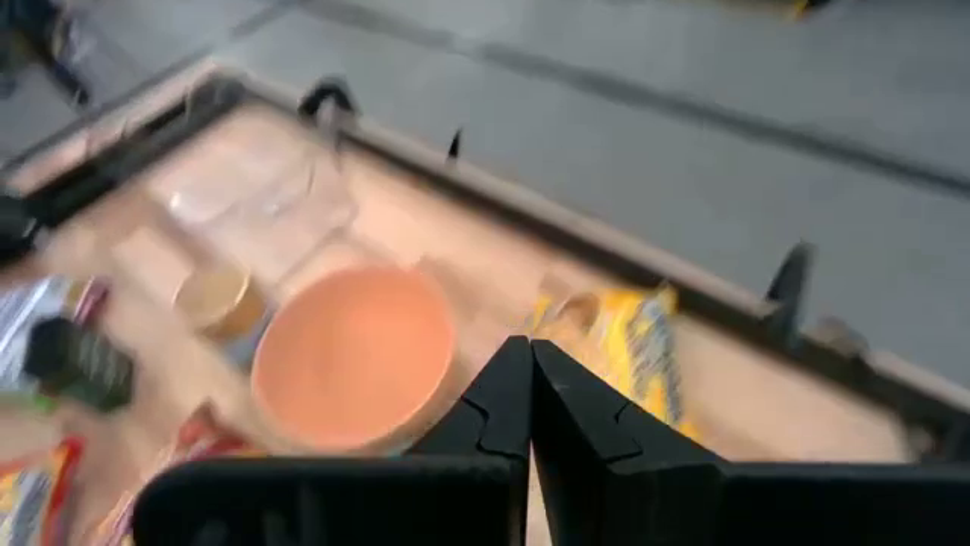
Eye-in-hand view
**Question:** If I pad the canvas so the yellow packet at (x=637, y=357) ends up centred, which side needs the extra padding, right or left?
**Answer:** Right

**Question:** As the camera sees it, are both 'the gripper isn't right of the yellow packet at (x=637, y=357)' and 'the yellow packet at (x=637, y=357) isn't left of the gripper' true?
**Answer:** Yes

